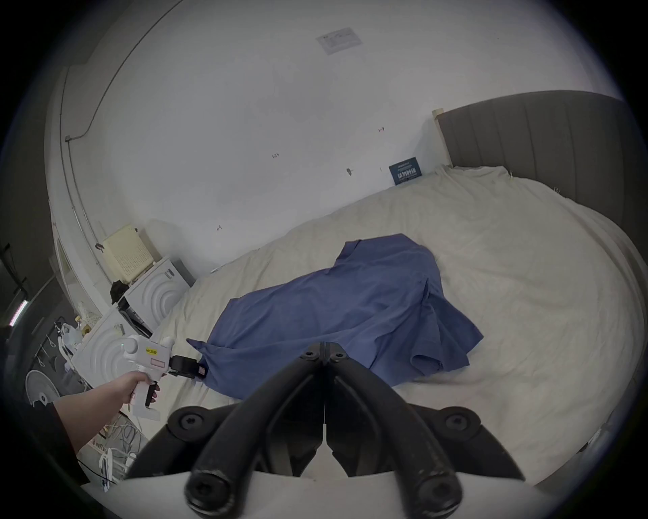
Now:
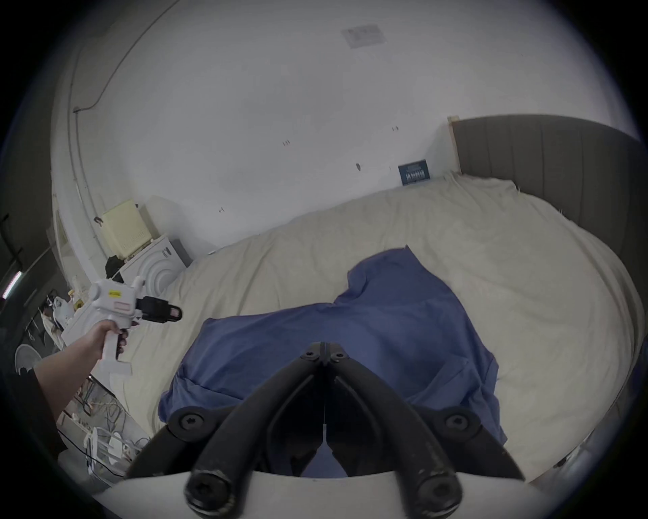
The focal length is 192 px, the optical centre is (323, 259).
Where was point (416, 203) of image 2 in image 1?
[409, 201]
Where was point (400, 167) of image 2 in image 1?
[391, 167]
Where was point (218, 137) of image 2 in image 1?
[208, 156]
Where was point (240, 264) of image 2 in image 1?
[240, 280]
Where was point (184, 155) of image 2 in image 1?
[177, 177]
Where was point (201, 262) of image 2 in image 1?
[204, 281]
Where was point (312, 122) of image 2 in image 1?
[298, 132]
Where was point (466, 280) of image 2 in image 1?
[464, 274]
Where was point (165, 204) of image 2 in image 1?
[164, 227]
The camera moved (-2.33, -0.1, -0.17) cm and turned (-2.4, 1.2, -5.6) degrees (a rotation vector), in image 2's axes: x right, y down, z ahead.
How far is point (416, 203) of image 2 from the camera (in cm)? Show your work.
In image 1: (409, 201)
Lens distortion: too large to triangulate
Depth by eye: about 67.1 cm
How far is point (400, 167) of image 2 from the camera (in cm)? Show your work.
In image 1: (391, 167)
Lens distortion: too large to triangulate
Depth by eye: about 96.3 cm
